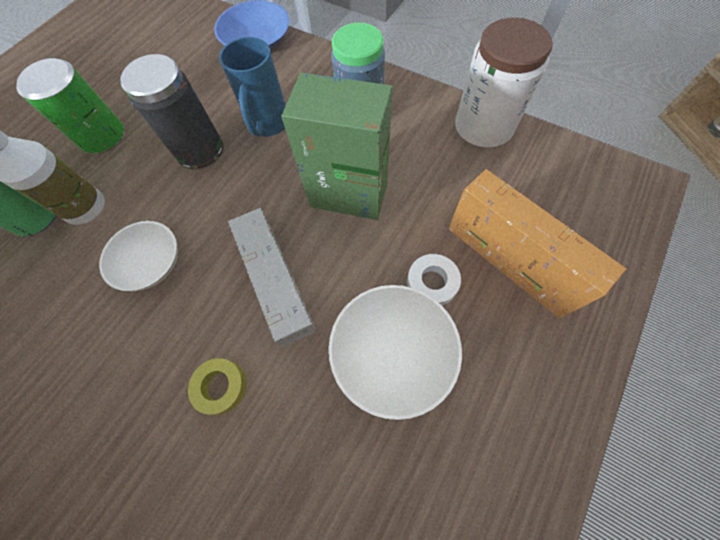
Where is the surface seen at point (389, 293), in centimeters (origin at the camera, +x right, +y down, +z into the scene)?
(3.4, 2.8, 40.3)

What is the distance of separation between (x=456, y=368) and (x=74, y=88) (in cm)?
60.1

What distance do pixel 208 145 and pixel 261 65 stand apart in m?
0.134

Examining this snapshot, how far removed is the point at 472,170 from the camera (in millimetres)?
507

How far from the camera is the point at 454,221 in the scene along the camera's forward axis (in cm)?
44.9

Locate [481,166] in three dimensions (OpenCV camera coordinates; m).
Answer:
(0.178, -0.151, 0.509)

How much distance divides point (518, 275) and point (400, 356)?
17.4cm

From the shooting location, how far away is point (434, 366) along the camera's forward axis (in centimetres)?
39.2

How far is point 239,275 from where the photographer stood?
45.8cm

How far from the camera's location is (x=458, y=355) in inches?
14.29

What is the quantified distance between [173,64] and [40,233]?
0.312 m

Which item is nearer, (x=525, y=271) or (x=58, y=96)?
(x=525, y=271)

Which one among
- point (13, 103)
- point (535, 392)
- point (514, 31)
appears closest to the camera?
point (535, 392)

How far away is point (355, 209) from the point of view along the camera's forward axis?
1.537 feet

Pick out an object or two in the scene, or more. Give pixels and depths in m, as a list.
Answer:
- bowl [139, 256]: 0.471 m
- mug [255, 85]: 0.463 m
- jar [172, 110]: 0.427 m

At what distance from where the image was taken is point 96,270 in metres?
0.470

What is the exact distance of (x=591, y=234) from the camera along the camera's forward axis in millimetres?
461

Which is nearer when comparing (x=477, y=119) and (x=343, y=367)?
(x=343, y=367)
